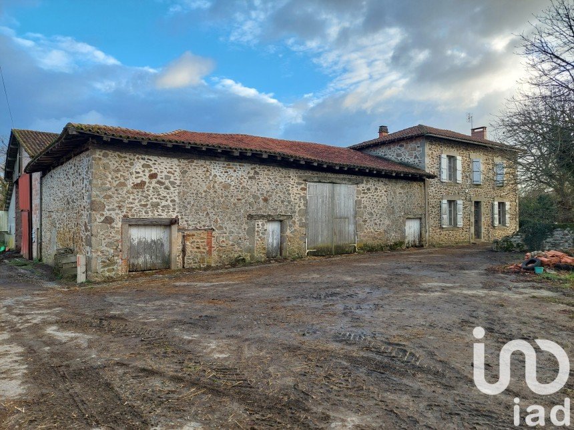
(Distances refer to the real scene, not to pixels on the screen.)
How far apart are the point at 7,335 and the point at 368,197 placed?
1225 cm

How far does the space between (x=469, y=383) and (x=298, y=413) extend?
1.52m

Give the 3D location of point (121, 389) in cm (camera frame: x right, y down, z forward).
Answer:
(-133, 140, 295)

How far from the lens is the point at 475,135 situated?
71.5 feet

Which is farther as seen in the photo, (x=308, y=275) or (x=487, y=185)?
(x=487, y=185)

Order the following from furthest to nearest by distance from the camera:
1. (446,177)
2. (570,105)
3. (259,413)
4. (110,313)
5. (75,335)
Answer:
(446,177)
(570,105)
(110,313)
(75,335)
(259,413)

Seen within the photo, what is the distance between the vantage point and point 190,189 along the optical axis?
33.8 feet

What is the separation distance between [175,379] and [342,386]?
1412 mm

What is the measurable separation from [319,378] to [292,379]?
9.3 inches

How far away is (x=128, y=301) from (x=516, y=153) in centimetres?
1107

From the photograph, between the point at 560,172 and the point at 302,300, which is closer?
the point at 302,300

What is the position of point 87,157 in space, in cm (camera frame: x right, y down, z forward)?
(-501, -145, 922)

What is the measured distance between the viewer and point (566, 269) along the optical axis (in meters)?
8.79

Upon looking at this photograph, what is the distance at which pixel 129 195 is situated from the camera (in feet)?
30.6

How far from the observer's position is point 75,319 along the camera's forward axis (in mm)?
5309

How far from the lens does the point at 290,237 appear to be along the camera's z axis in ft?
40.8

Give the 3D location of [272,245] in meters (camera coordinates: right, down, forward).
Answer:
(-0.47, 0.99, 12.12)

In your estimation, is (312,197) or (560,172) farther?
(312,197)

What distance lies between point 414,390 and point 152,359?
243 cm

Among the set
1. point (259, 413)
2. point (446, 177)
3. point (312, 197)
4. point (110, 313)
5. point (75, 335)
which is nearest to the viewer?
point (259, 413)

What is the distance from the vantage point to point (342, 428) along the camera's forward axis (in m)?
2.41

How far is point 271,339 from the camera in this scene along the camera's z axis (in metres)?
4.21

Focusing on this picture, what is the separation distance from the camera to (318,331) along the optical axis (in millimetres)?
4531
